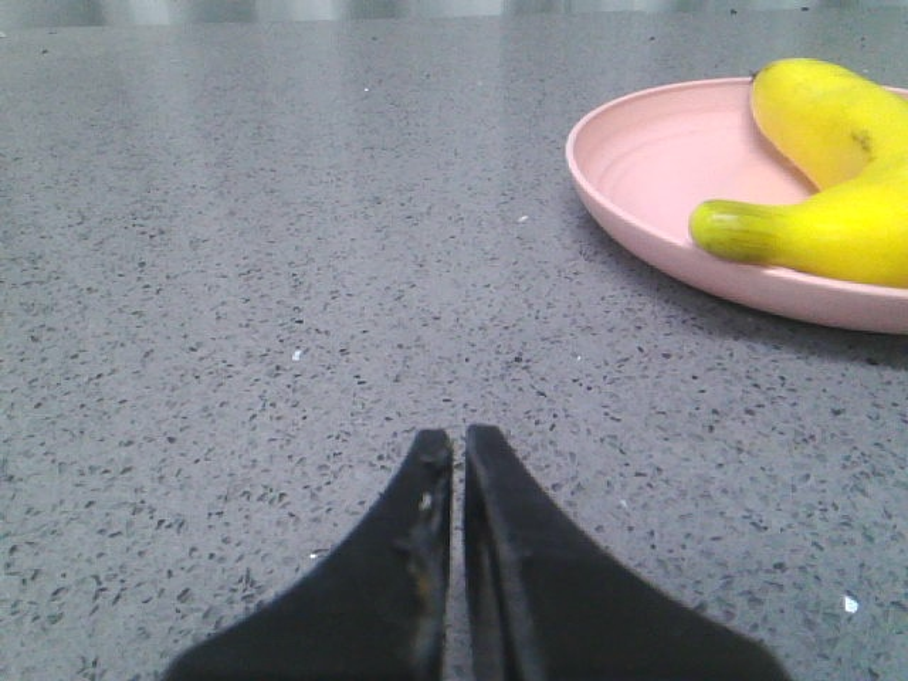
### If I crop the image to keep only what lies right of the gripper, will the banana at pixel x=837, y=124 still be in the crop?
Yes

### If the robot was trying to centre the pink plate at pixel x=663, y=149, did its aim overshoot to the right?
No

### Someone sharing the camera's viewpoint is told to glance toward the pink plate at pixel x=663, y=149. With 12 o'clock straight ahead, should they glance nearer 9 o'clock or 3 o'clock?
3 o'clock

